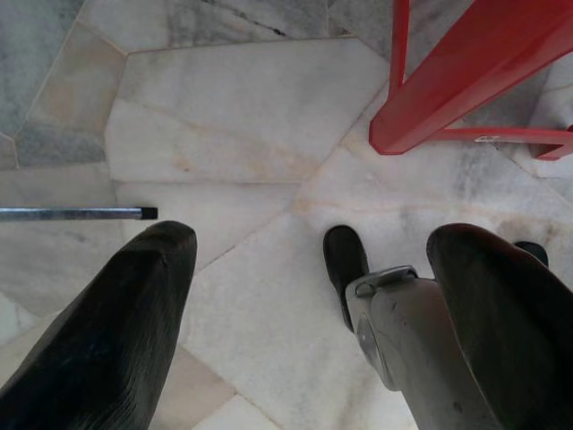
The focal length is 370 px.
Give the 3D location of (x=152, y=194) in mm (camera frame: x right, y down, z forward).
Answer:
(-244, -36, 656)

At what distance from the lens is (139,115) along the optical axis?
0.655 metres

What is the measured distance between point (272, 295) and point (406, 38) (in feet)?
1.497

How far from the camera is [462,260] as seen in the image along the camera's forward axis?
0.085 meters

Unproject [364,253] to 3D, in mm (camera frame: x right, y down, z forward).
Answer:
(131, 65, 627)

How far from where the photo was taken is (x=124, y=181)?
0.657 m

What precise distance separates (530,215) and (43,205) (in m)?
0.869

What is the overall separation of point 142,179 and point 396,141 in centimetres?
44.1

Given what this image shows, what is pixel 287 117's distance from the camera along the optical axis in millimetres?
643

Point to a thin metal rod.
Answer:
[75, 212]

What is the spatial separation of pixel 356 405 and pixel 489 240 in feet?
2.151

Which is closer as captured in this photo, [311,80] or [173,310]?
[173,310]

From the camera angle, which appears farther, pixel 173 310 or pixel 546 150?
pixel 546 150

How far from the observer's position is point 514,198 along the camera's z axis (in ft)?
2.065

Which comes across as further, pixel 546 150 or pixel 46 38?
pixel 46 38

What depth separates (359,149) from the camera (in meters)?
0.638

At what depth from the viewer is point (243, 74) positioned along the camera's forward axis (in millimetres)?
646

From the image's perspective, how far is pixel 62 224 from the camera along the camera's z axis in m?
0.661
